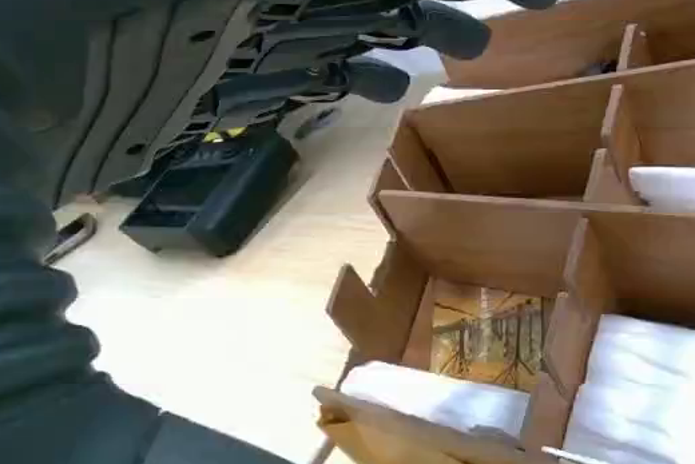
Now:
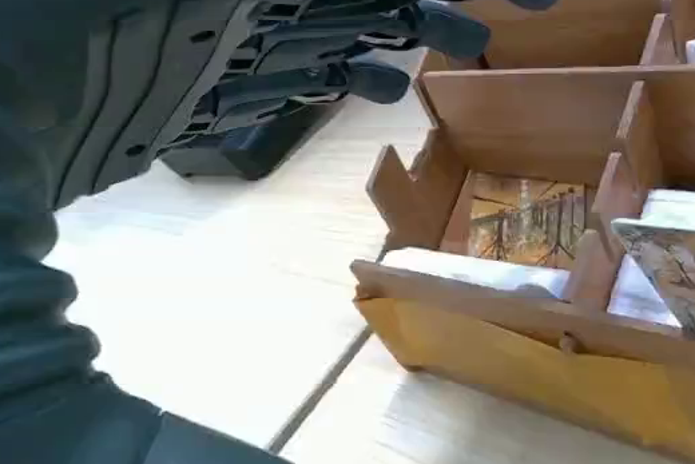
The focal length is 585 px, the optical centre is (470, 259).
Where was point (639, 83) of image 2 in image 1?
[583, 220]
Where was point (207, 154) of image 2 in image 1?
[175, 231]
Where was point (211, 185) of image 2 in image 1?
[179, 260]
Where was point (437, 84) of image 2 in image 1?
[393, 202]
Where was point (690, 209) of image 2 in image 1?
[639, 340]
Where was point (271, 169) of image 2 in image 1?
[239, 245]
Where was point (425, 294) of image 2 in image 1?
[387, 425]
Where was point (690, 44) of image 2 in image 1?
[632, 171]
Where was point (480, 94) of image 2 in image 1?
[434, 213]
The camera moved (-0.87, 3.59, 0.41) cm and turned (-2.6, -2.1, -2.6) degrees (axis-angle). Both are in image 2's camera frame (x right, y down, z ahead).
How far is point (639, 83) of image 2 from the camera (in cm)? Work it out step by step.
Same point in image 1: (583, 220)
Lens distortion: small
With the camera's turn undone = (583, 220) rotated by (2.6, 2.1, 2.6) degrees = (608, 199)
Parallax in y = 199 - 83 = 116 px
Pixels from centre = 199 - 259 = -60 px
Depth = (focal length * move down - pixels from centre * move ahead) / parallax = (585 * 3.59 - (-60) * 0.41) / 116 = (2100.15 - (-24.6)) / 116 = 2124.75 / 116 = 18.3 cm
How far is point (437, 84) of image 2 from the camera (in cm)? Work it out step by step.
Same point in image 1: (393, 202)
Lens distortion: small
With the camera's turn undone = (393, 202) rotated by (2.6, 2.1, 2.6) degrees = (418, 172)
Parallax in y = 172 - 84 = 88 px
Pixels from centre = 172 - 259 = -87 px
Depth = (focal length * move down - pixels from centre * move ahead) / parallax = (585 * 3.59 - (-87) * 0.41) / 88 = (2100.15 - (-35.67)) / 88 = 2135.82 / 88 = 24.3 cm
